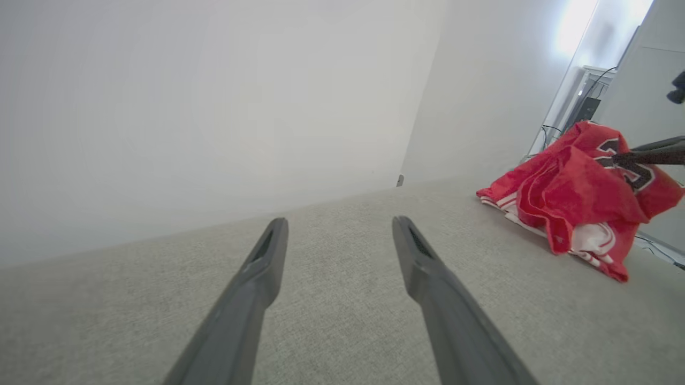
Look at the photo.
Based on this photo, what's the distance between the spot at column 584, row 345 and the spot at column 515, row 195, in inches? 9.2 in
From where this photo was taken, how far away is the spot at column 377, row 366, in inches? 6.4 in
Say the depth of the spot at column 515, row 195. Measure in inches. 15.1 in
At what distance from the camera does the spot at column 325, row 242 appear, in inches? 10.3 in
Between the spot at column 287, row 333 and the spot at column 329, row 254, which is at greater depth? the spot at column 329, row 254
